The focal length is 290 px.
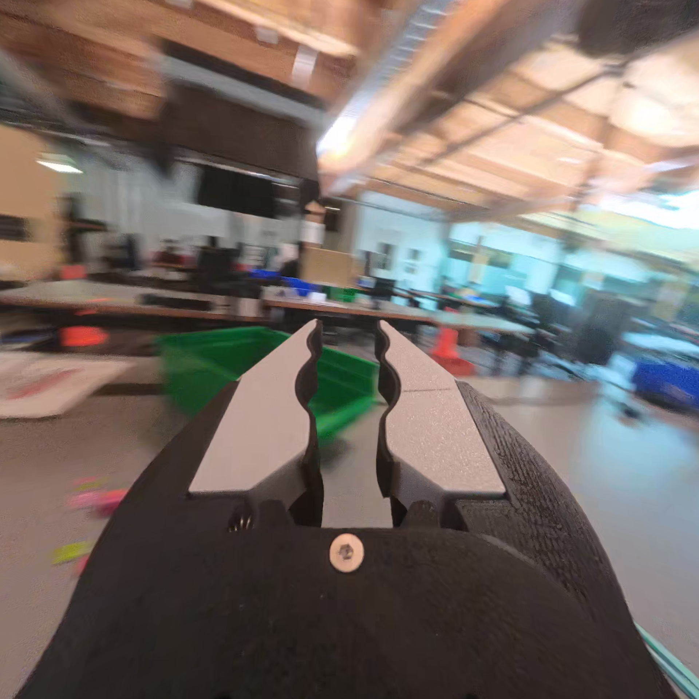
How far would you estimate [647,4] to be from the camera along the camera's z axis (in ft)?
2.710

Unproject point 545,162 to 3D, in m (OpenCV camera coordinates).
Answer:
(3.252, -3.100, 4.873)

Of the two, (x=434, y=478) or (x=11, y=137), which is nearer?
(x=434, y=478)

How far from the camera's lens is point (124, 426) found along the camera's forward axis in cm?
38.8

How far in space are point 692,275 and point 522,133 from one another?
3.209 metres

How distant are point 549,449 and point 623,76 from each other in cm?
119.2

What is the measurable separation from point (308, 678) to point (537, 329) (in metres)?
1.481

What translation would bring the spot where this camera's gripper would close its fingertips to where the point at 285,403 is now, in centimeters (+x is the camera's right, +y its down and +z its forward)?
(-1.9, 2.9, -6.7)

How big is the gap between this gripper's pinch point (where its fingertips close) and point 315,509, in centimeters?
23.3

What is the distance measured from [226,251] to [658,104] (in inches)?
202.32

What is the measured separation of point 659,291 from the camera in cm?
428.9

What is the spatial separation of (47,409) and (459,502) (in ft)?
1.775

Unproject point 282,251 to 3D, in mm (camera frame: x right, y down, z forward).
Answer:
(-876, -1286, 3843)

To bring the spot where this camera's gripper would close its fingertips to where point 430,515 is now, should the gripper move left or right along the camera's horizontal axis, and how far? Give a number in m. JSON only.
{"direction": "right", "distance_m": 0.017}

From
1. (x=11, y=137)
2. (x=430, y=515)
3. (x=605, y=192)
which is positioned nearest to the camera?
(x=430, y=515)

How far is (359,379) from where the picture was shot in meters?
0.487

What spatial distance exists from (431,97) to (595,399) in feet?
11.436

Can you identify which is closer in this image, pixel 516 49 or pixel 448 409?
pixel 448 409

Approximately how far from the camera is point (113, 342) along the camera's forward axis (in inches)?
113.50

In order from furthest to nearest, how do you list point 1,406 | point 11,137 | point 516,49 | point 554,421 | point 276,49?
1. point 276,49
2. point 516,49
3. point 554,421
4. point 11,137
5. point 1,406

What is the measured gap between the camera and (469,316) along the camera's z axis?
2811 millimetres

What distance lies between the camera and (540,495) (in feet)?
0.205

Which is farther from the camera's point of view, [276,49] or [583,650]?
[276,49]

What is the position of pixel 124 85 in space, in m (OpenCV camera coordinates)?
(-3.585, -4.205, 4.669)

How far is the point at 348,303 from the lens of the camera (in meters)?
2.150

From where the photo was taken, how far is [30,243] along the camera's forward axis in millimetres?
474

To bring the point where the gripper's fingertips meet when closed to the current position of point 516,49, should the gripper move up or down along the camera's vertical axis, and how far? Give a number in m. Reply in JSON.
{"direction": "up", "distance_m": 1.831}
